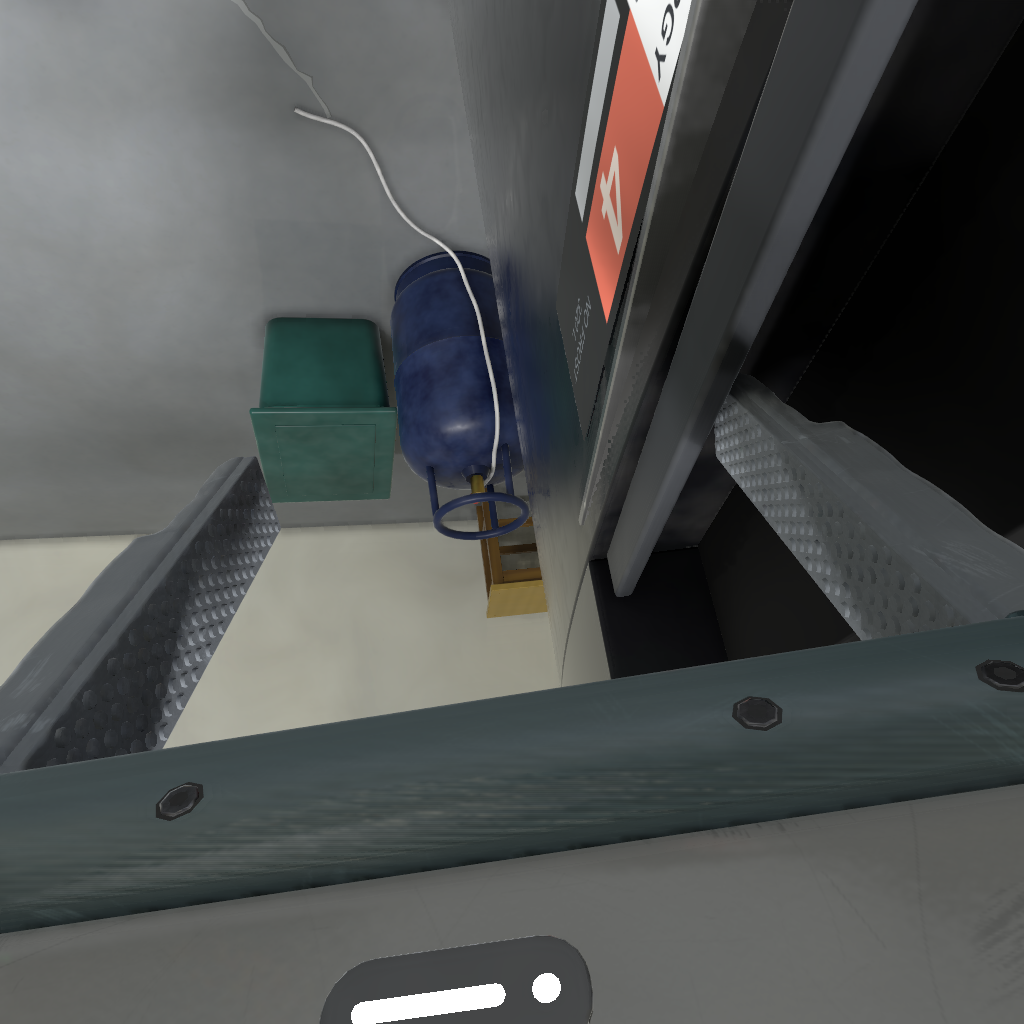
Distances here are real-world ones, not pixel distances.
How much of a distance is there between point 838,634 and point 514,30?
0.344 m

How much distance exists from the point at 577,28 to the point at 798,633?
0.222m

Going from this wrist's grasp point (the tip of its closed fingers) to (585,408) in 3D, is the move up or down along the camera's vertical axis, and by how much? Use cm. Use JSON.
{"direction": "up", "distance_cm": 2.6}

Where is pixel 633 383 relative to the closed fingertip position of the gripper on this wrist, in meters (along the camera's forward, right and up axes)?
(0.020, 0.045, 0.024)

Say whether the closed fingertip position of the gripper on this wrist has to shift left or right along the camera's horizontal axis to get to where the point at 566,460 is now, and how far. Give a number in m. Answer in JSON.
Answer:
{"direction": "right", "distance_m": 0.034}

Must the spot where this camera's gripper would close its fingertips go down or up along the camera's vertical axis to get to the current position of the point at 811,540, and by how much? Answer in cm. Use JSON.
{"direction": "down", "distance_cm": 2.2}

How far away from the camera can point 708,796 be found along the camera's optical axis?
6.3 cm

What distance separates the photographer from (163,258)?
1496 mm

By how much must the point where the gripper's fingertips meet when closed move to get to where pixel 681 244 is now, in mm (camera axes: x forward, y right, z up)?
(-31, 48, 49)

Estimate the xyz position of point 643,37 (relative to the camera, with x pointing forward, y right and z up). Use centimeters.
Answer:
(18.7, 3.4, 12.3)

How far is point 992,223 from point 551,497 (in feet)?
1.043

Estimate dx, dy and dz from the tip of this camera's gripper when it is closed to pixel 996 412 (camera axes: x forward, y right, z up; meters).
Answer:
(-0.065, 0.102, 0.003)

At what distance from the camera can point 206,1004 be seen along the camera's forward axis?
0.175 feet

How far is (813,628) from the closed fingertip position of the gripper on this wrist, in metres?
0.118

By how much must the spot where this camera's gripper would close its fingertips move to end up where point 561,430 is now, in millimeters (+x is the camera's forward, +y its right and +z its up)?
(162, 32, 25)

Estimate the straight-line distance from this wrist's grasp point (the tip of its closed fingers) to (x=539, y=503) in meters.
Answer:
0.332

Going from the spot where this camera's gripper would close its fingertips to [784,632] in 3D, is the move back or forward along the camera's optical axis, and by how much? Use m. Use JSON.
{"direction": "forward", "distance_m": 0.046}

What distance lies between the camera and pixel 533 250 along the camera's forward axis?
39.5 cm

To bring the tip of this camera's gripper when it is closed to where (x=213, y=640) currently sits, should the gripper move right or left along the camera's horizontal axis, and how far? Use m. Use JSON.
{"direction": "left", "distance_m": 0.060}

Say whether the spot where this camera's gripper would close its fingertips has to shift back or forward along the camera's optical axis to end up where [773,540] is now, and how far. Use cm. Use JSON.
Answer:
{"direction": "forward", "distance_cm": 4.6}
